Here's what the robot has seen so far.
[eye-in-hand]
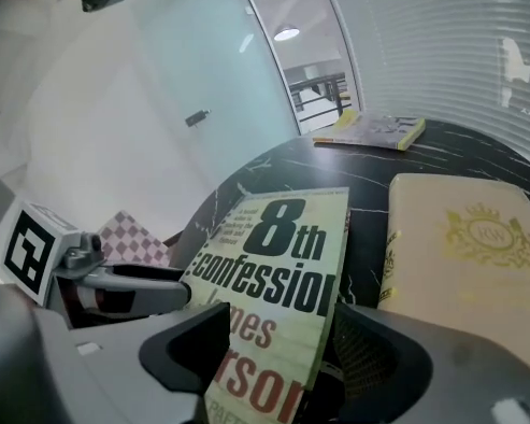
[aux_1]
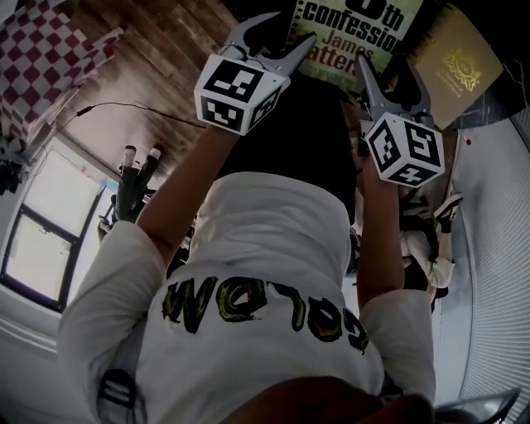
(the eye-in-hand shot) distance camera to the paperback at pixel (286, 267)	131 mm.
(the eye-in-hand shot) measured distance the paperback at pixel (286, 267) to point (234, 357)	81 mm.
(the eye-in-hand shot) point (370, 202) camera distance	186 mm.
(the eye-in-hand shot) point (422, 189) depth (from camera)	111 mm.
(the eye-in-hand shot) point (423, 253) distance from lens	76 mm.
